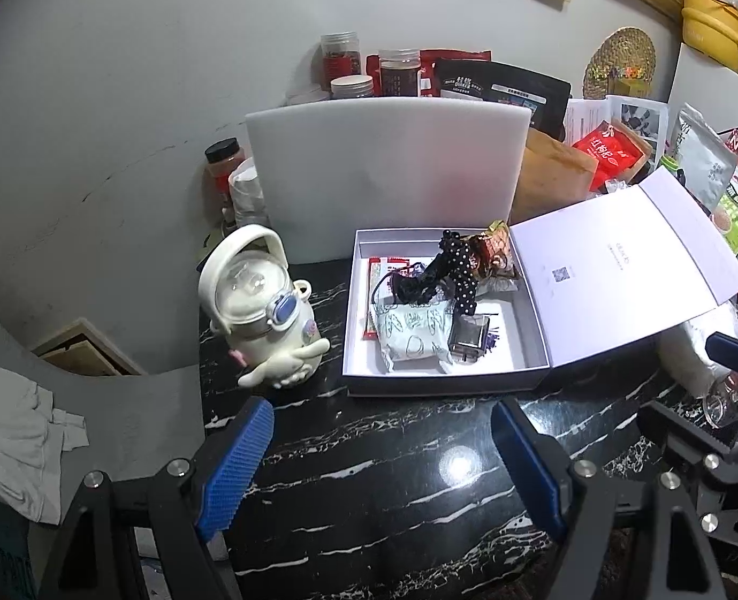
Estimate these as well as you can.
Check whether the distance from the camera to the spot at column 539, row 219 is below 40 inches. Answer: Yes
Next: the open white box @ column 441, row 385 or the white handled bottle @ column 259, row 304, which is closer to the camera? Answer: The white handled bottle
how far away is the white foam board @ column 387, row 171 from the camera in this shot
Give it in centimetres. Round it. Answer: Approximately 44 centimetres
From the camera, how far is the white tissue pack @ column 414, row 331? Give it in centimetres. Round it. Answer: Approximately 41 centimetres
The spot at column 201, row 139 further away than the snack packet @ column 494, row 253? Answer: Yes
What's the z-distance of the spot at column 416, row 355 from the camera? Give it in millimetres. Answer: Approximately 405 millimetres
